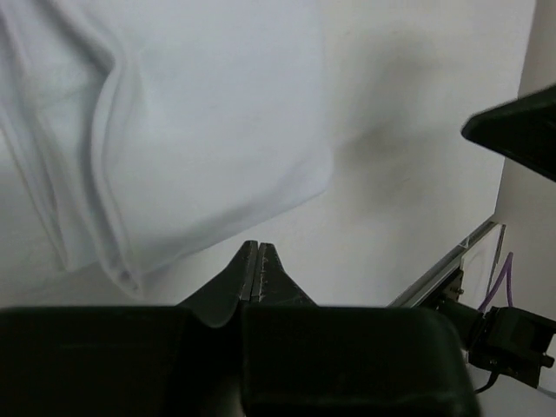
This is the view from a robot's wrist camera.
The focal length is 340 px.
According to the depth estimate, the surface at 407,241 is 40.1 cm from the camera.
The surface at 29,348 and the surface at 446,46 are 41.8 cm apart.
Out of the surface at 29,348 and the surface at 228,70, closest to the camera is the surface at 29,348.
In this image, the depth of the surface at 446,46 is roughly 34.8 cm.
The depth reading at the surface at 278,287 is 9.2 cm.
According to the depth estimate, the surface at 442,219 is 46.2 cm from the camera.
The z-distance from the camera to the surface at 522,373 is 40.5 cm.
